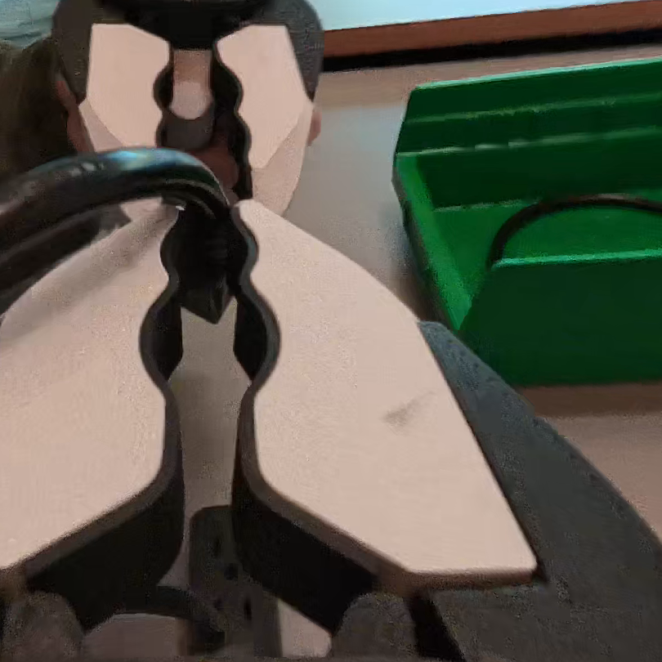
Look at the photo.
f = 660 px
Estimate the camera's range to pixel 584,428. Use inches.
15.5 inches
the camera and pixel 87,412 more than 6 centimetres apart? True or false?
True
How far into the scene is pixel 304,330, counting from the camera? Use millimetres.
95 millimetres
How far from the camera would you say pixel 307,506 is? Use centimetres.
7.3 centimetres
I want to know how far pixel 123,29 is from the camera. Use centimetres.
20.9 centimetres
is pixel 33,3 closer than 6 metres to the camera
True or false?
True
